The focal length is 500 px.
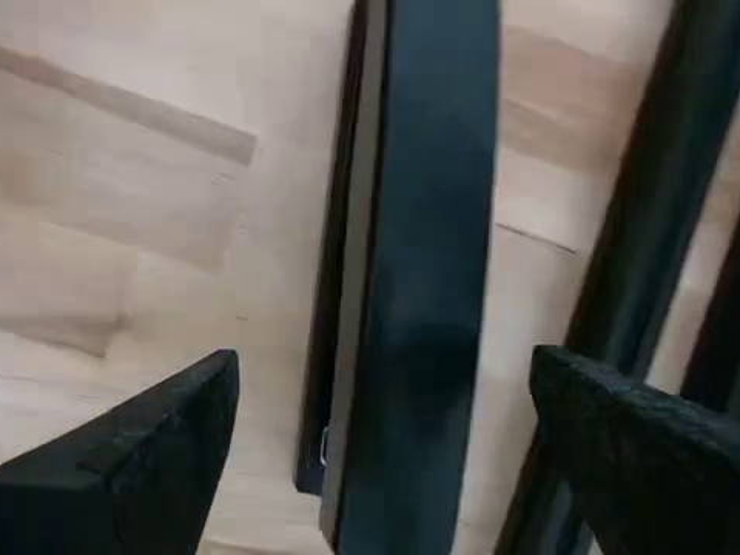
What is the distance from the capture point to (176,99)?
143 millimetres

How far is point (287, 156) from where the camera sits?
152 mm

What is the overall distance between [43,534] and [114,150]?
0.397ft

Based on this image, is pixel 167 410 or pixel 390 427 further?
pixel 390 427

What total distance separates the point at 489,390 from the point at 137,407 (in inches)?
5.09

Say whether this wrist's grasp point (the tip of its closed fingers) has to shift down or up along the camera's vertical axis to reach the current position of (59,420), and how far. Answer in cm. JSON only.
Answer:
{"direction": "down", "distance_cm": 2.4}

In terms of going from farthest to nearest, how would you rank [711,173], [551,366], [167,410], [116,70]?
[711,173]
[116,70]
[551,366]
[167,410]

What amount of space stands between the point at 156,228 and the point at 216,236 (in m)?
0.018

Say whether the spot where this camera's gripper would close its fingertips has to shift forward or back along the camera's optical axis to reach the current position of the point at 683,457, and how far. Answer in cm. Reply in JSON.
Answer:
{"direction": "back", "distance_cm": 4.1}

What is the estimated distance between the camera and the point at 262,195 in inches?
5.95

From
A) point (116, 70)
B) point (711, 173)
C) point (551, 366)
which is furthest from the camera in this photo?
point (711, 173)

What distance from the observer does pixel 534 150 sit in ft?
0.562

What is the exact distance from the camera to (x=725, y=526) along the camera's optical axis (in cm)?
6.3

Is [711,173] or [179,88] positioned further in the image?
[711,173]

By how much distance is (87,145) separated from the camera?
0.138 meters

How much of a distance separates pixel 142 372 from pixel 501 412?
0.120 metres

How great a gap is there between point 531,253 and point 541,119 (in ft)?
0.148

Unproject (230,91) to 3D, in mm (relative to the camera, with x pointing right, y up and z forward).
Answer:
(-42, 55, 146)

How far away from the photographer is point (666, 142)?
17.0cm

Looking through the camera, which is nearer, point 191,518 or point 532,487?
point 191,518

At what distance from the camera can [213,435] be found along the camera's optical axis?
0.088 meters

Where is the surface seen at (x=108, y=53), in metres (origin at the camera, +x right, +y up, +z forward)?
(-0.074, 0.064, 0.137)

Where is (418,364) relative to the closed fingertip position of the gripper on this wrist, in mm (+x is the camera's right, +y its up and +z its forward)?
(7, 0, 0)

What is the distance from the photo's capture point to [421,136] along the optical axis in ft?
0.352

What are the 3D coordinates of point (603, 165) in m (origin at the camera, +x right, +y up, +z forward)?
(0.081, 0.039, 0.178)

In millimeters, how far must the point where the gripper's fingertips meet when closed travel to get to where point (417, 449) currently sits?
20

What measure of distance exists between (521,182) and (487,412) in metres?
0.080
